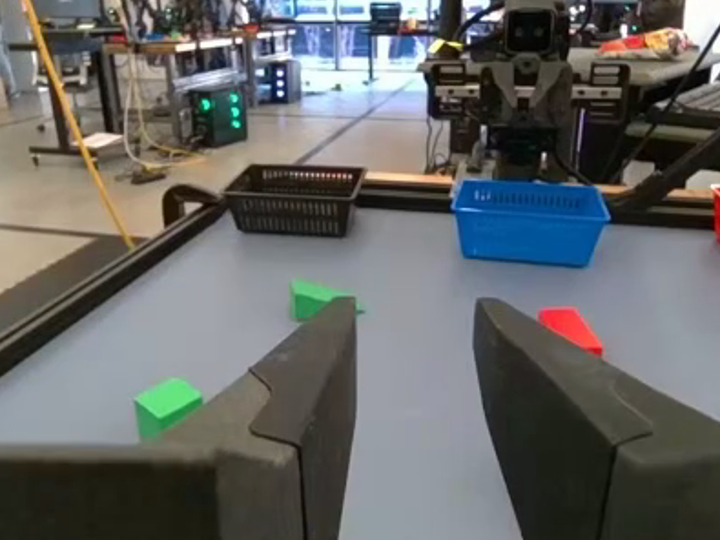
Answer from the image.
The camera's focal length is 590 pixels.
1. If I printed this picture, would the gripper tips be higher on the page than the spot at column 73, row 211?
No
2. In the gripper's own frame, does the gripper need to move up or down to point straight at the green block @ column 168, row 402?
Down
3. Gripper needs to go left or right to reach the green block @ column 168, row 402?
Left
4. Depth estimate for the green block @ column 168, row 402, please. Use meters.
0.343m
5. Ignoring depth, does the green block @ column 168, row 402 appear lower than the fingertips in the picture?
Yes
